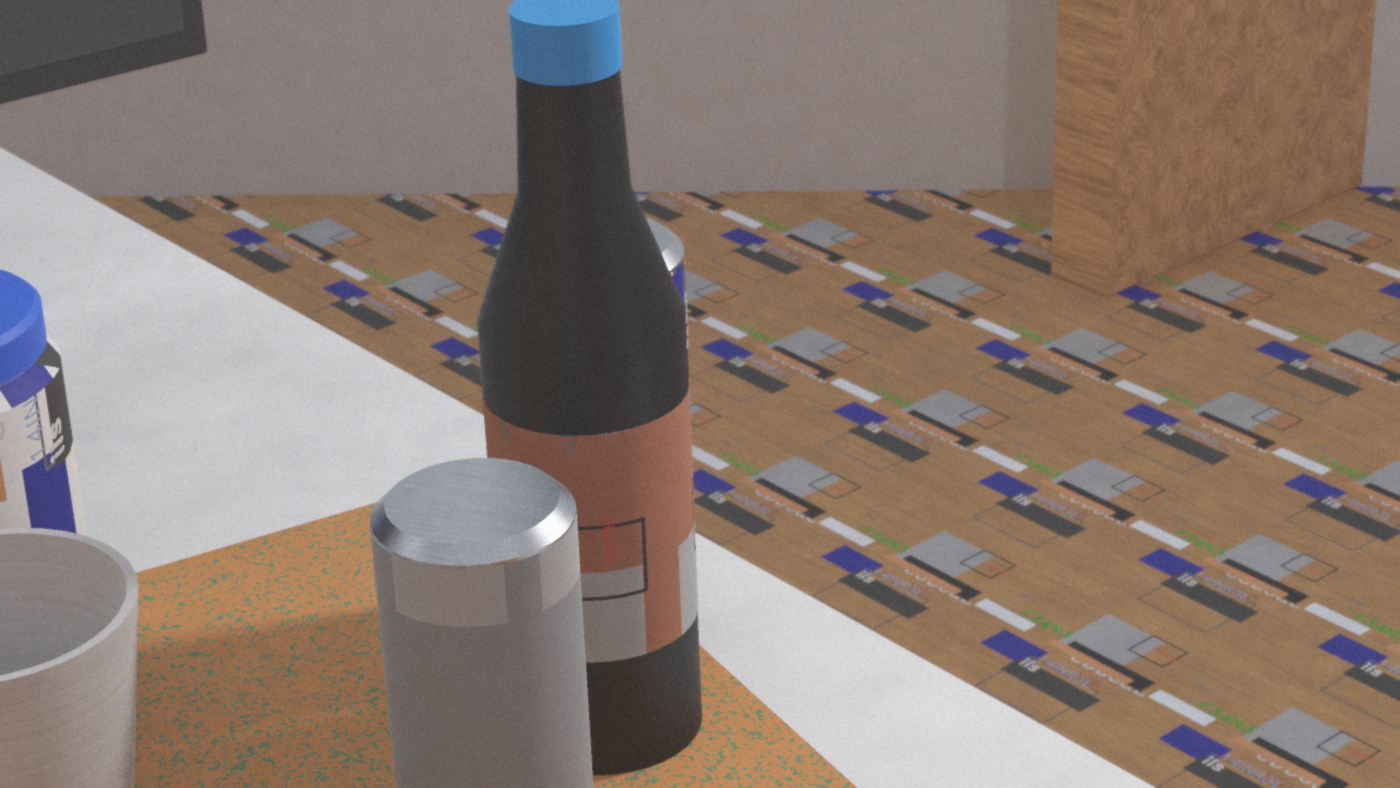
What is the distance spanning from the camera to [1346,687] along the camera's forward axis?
2.581 metres

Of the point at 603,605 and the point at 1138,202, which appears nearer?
the point at 603,605

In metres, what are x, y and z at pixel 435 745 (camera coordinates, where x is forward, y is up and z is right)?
(0.747, -0.091, -0.068)

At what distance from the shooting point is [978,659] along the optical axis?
2.642 meters

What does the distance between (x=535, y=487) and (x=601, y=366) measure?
0.066m

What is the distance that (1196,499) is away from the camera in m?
2.892

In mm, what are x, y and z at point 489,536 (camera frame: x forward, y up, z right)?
(724, -36, -53)

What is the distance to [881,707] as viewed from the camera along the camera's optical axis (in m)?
0.893

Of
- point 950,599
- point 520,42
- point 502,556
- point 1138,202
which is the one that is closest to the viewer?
point 502,556

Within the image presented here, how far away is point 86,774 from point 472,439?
0.301 m

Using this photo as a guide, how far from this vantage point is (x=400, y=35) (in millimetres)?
3558

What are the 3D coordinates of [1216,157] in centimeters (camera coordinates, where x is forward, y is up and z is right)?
(335.9, 27.5, 60.0)

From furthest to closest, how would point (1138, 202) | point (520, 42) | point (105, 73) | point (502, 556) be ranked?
point (1138, 202) > point (105, 73) > point (520, 42) > point (502, 556)

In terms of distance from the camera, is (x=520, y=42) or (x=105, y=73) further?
(x=105, y=73)

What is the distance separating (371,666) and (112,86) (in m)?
2.801

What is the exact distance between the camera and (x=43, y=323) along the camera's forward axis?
32.96 inches

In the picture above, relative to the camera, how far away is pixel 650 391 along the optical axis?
2.667 feet

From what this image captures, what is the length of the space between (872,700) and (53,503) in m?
0.256

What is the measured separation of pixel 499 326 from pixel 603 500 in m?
0.058

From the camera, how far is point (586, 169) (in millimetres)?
791

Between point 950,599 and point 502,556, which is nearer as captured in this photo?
point 502,556

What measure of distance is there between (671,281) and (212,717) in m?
0.210

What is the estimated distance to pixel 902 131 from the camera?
3577mm
